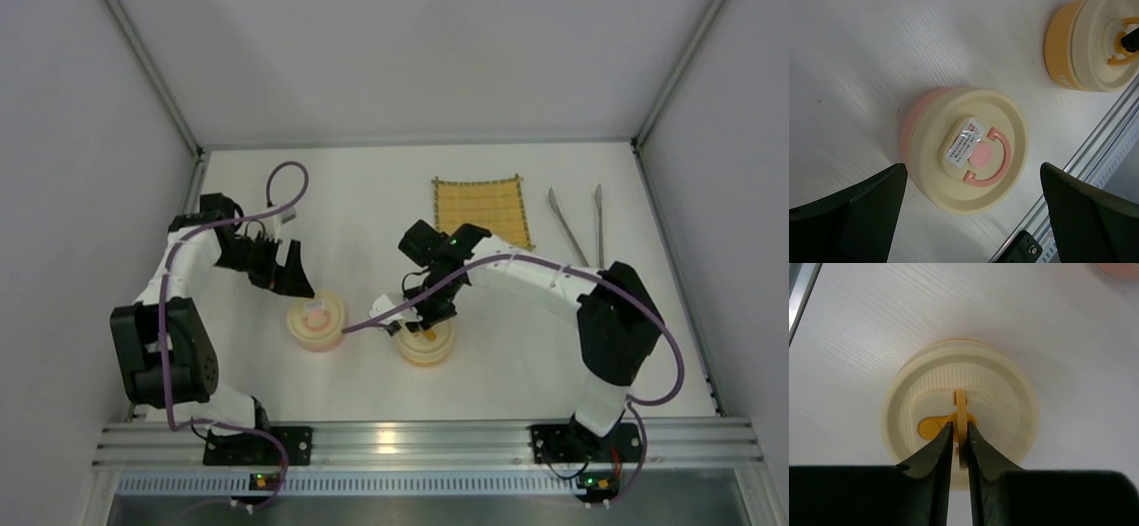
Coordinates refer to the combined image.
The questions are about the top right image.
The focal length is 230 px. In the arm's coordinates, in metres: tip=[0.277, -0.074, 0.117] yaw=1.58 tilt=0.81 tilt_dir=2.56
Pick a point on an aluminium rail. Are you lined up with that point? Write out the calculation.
Aluminium rail: pixel (1109, 132)
Spot straight below the gripper: (944, 153)
Error right in the picture ≈ 0.369 m
Error up in the picture ≈ -0.035 m, ignoring height (the point only appears above the landing spot because of the viewpoint)
Picture right, in the arm's axes = (cos(yaw), sin(yaw)) = (cos(1.58), sin(1.58)) = (-0.009, 1.000)
Picture up, in the arm's axes = (-sin(yaw), cos(yaw)) = (-1.000, -0.009)
Move = error right * picture right + error up * picture up = 0.369 * (-0.009, 1.000) + (-0.035) * (-1.000, -0.009) = (0.032, 0.369) m
Target = tip + move = (0.277, -0.074) + (0.032, 0.369) = (0.309, 0.295) m
Length of the move = sqrt(0.032^2 + 0.369^2) = 0.370 m
Lined up (within 0.02 m)? 0.370 >= 0.02, so no
